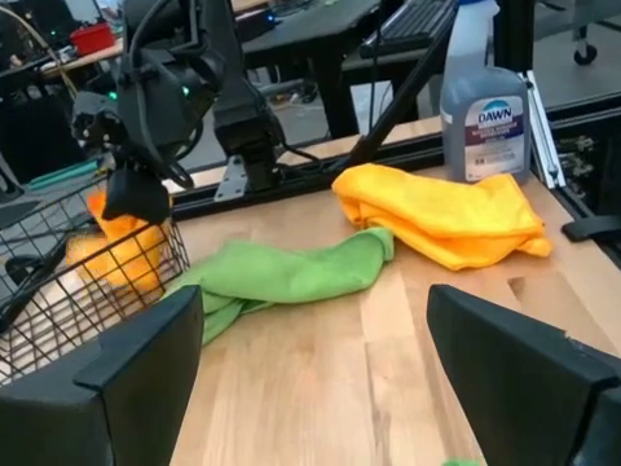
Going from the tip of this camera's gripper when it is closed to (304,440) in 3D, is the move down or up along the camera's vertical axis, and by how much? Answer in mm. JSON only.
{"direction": "down", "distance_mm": 147}

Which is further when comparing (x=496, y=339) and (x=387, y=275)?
(x=387, y=275)

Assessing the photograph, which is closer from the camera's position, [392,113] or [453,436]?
[453,436]

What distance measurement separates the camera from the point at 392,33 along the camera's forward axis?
0.970 m

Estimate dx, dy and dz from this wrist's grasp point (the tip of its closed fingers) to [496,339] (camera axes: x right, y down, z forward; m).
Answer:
(0.034, 0.000, -0.029)

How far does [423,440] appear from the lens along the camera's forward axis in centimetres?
31.8

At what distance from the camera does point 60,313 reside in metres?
0.570

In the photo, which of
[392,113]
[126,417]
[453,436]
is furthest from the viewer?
[392,113]

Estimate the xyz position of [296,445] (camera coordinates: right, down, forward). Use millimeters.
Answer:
(-11, 171, 333)

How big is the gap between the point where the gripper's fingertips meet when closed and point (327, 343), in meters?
0.317

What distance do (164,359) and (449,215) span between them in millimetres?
434

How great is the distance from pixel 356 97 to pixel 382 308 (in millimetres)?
760

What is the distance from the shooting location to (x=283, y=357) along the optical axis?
41.2 centimetres

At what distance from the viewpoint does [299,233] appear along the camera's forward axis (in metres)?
0.583

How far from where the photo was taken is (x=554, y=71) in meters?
2.911

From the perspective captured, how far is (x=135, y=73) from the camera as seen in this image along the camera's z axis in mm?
353

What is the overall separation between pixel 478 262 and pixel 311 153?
41.1 cm

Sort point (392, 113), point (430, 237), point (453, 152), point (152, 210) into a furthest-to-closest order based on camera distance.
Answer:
point (392, 113)
point (453, 152)
point (430, 237)
point (152, 210)

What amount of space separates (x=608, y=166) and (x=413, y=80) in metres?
0.307

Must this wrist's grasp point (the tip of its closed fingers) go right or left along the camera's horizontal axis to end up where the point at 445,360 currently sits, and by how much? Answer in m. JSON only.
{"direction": "right", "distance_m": 0.031}

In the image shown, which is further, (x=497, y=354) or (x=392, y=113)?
(x=392, y=113)

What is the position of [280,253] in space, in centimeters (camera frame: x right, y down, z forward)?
(-3.7, 2.4, 49.2)

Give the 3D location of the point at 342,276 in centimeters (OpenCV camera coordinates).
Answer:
(3.3, 4.7, 45.9)

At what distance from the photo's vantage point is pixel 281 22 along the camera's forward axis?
1.246m

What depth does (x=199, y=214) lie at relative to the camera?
68.8 cm

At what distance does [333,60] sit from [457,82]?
1.850 feet

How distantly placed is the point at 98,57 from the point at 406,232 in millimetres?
4234
